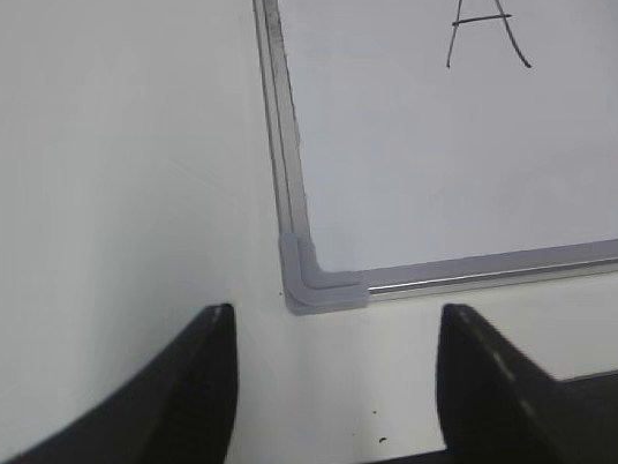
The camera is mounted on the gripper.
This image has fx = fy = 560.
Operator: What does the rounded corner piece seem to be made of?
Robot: Smooth plastic
Operator: Which one's nearer, the white tabletop at (98, 146) or the point at (161, 5)?
Robot: The white tabletop at (98, 146)
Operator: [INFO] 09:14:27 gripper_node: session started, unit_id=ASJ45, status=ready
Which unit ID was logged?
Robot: The logged unit ID is ASJ45.
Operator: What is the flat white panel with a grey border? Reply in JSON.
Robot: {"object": "whiteboard"}
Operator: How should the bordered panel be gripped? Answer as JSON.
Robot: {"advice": "Hold it by its outer edge and avoid rubbing the black marks on its surface."}
